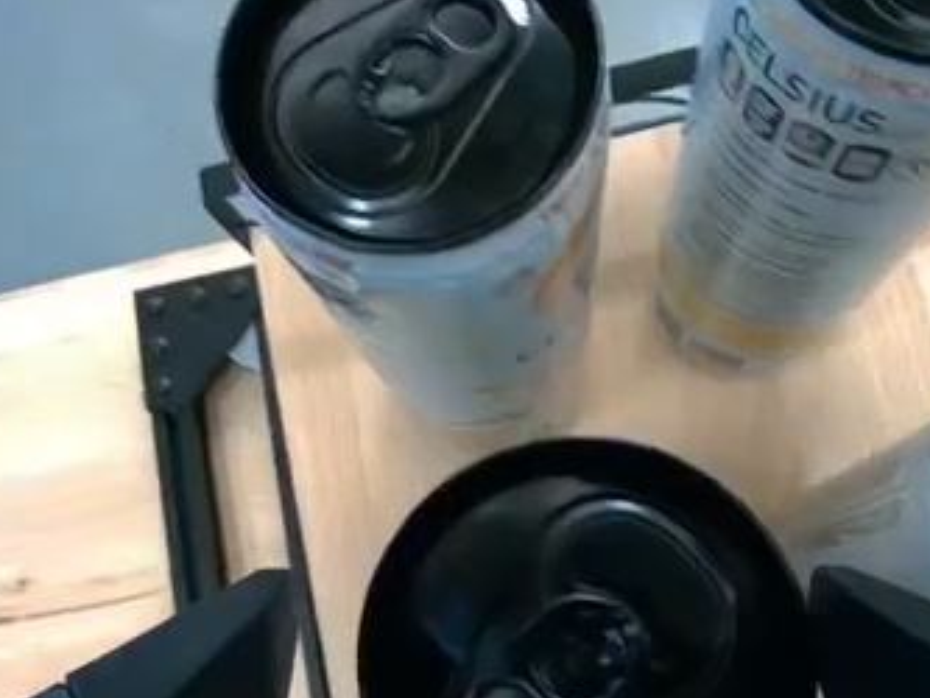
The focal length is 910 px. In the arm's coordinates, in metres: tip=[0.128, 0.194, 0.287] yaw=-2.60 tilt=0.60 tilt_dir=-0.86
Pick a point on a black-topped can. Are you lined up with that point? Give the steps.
Black-topped can: pixel (587, 654)
Where the gripper would land if lowered straight down: (561, 612)
Error right in the image ≈ 0.003 m
Error up in the image ≈ -0.005 m
Image right, in the arm's axes = (cos(yaw), sin(yaw)) = (cos(-2.60), sin(-2.60)) = (-0.857, -0.516)
Image up, in the arm's axes = (-sin(yaw), cos(yaw)) = (0.516, -0.857)
Move = error right * image right + error up * image up = 0.003 * (-0.857, -0.516) + (-0.005) * (0.516, -0.857) = (-0.005, 0.003) m
New position = tip + move = (0.128, 0.194) + (-0.005, 0.003) = (0.123, 0.197) m
Length of the move = sqrt((-0.005)^2 + 0.003^2) = 0.006 m
Lined up (within 0.02 m)? 0.006 < 0.02, so yes
